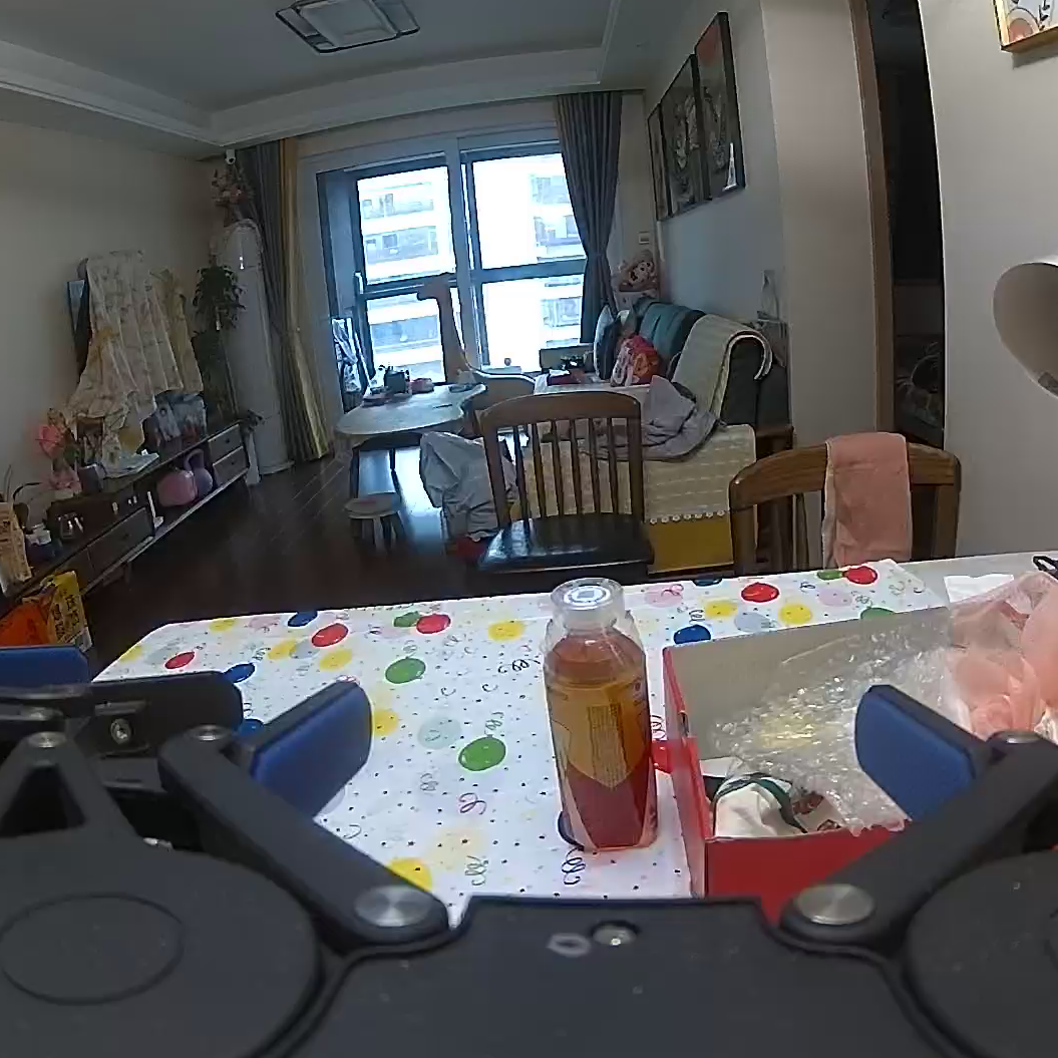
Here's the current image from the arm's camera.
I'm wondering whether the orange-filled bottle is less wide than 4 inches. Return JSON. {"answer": true}
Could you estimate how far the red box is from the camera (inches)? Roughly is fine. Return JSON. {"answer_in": 21}
